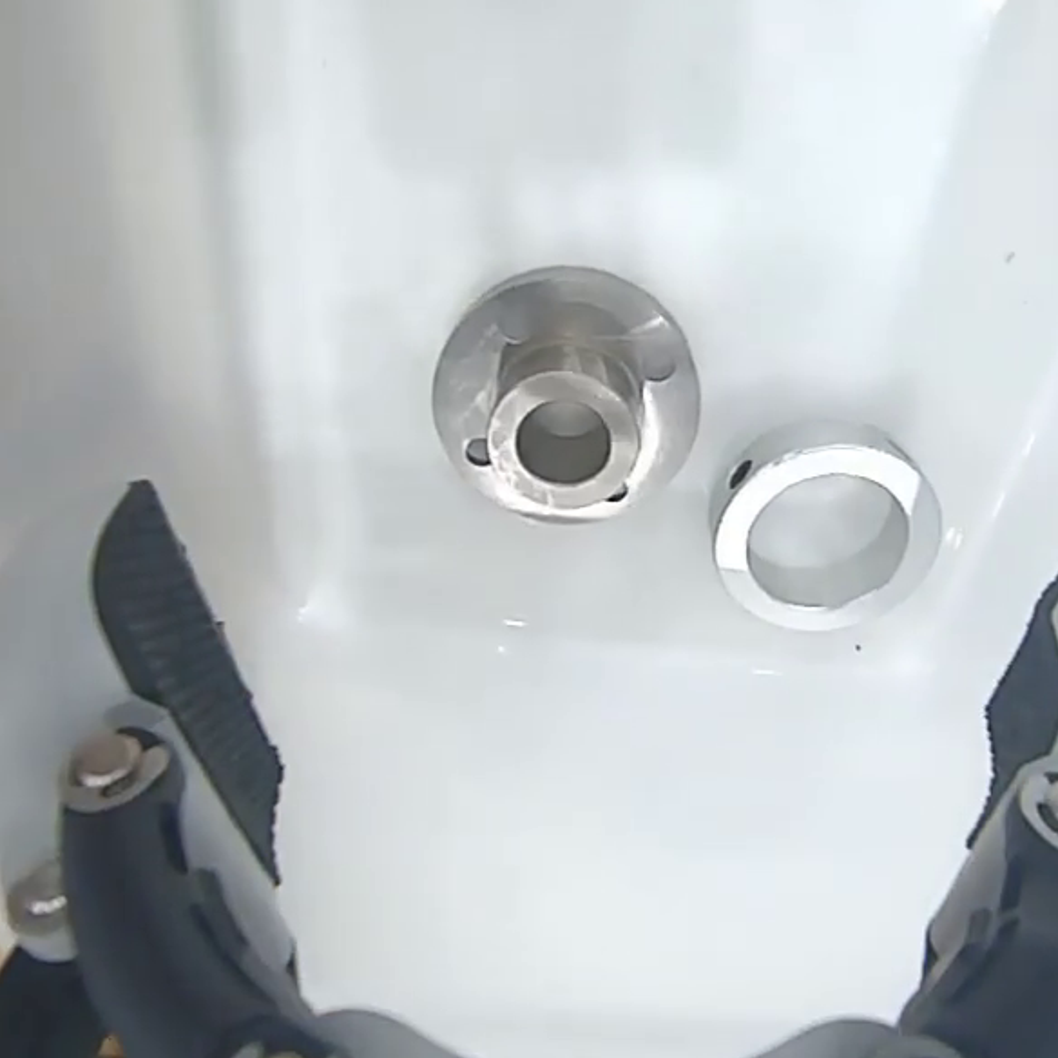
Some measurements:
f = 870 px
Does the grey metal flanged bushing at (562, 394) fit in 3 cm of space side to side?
no
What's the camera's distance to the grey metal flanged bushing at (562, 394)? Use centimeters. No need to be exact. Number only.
16
